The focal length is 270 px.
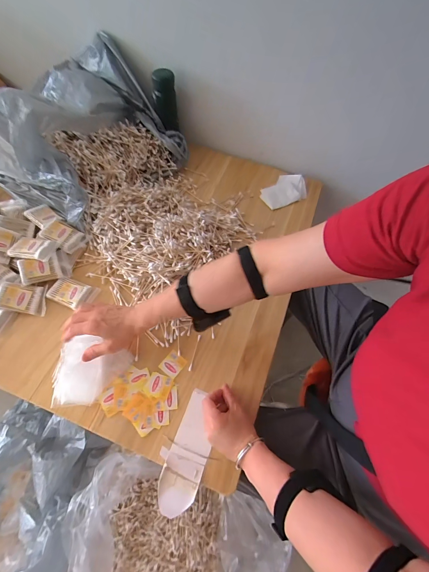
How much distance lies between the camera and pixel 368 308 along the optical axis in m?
0.516

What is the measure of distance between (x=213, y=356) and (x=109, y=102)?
579 millimetres

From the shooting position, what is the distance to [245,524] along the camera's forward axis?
0.678m

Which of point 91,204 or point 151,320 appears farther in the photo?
point 91,204

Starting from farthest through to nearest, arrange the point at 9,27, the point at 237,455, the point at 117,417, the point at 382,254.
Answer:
the point at 9,27 → the point at 117,417 → the point at 237,455 → the point at 382,254

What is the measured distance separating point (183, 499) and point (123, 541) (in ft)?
1.316

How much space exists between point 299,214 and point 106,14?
0.597 meters

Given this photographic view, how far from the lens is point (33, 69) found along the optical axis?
2.318 feet

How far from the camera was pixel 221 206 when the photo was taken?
63.0 cm

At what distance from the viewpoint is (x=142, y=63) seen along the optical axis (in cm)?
56.6

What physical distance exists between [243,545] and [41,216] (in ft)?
2.949

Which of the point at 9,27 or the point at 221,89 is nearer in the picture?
the point at 221,89

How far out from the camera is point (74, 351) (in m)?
0.469

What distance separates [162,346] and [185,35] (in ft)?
1.742

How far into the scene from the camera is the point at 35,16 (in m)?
0.577

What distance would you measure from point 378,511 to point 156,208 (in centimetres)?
63.4

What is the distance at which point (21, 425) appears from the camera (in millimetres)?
759

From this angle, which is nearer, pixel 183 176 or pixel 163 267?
pixel 163 267

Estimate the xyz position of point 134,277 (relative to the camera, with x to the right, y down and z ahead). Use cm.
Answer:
(-16.0, -1.6, 53.0)

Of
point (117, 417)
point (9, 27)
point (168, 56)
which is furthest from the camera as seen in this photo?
point (9, 27)

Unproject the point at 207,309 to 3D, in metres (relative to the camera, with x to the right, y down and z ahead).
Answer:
(-0.011, 0.035, 0.407)

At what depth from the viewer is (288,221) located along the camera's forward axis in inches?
30.60

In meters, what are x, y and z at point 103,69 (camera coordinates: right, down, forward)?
(-0.238, -0.466, 0.573)
